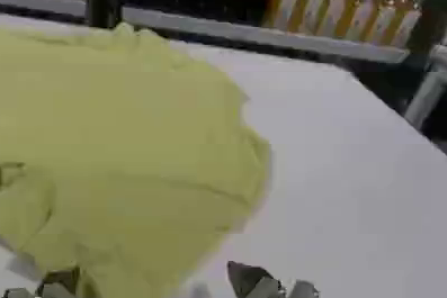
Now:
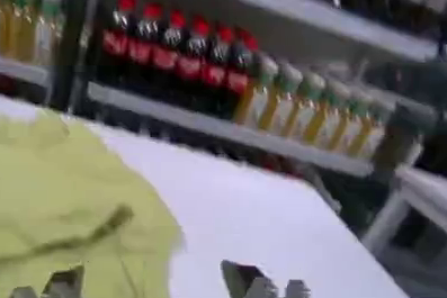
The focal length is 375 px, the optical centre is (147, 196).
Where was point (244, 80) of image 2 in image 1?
out of view
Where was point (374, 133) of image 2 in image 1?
[409, 16]
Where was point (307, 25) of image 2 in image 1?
out of view
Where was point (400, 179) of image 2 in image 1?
[436, 59]
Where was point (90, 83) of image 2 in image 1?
[123, 8]
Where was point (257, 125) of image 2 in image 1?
[287, 25]
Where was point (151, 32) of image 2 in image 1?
out of view
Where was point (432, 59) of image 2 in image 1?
out of view
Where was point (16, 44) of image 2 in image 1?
out of view
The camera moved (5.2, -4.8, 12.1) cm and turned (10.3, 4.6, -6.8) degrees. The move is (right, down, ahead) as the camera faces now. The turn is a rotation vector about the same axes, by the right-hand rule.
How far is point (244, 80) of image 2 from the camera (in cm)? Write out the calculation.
Same point in image 1: out of view, so can't triangulate
Depth by eye ≈ 104.8 cm
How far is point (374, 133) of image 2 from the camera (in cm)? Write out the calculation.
Same point in image 1: (409, 16)
Lens distortion: small
With the camera's turn undone = (409, 16) rotated by (-10.3, -4.6, 6.8) degrees = (367, 126)
Parallax in x = 367 − 374 = -7 px, too small to triangulate
Depth by eye ≈ 109.9 cm
